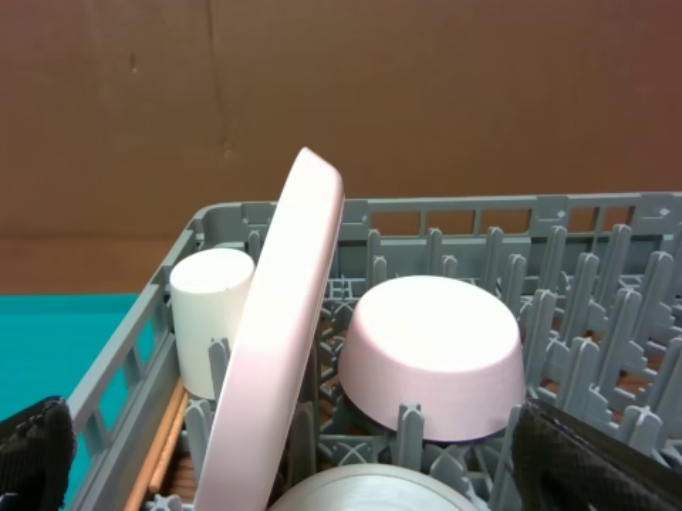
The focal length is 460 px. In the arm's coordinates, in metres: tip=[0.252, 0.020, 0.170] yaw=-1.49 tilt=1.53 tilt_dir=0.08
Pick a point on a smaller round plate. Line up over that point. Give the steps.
Smaller round plate: pixel (370, 487)
Going straight down, the gripper lands: below the picture
Error right in the picture ≈ 0.026 m
Error up in the picture ≈ 0.049 m
Picture right, in the arm's axes = (cos(yaw), sin(yaw)) = (cos(-1.49), sin(-1.49)) = (0.081, -0.997)
Picture up, in the arm's axes = (-sin(yaw), cos(yaw)) = (0.997, 0.081)
Move = error right × picture right + error up × picture up = 0.026 × (0.081, -0.997) + 0.049 × (0.997, 0.081) = (0.051, -0.022) m
Target = tip + move = (0.252, 0.020) + (0.051, -0.022) = (0.303, -0.002) m
Length of the move = √(0.051² + (-0.022)²) = 0.056 m
Lined up before moving (within 0.02 m)? 0.056 ≥ 0.02, so no
